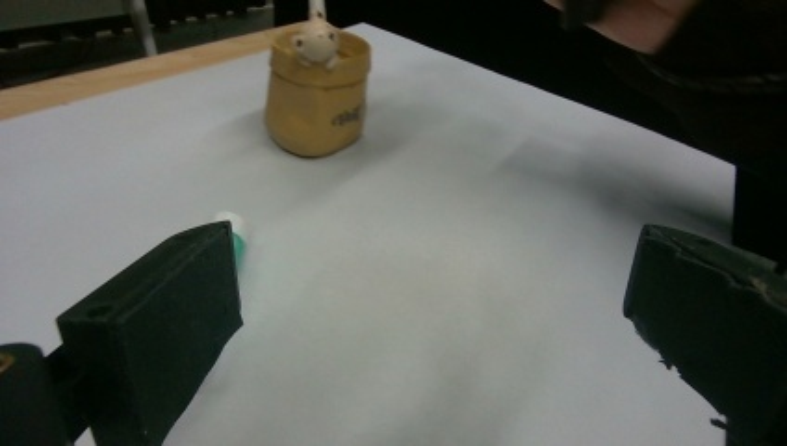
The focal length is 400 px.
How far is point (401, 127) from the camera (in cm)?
37.9
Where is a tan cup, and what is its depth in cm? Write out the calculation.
Position in the image: (316, 108)
Edge pixels: (269, 88), (365, 98)
Size in the image = √((365 - 269)² + (98 - 88)²) = 97 px
Real size ≈ 7.3 cm
Distance from the camera = focal length · real size / size in the image = 400 · 7.3 / 97 = 30.1 cm
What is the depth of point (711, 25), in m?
0.230
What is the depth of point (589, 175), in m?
0.362
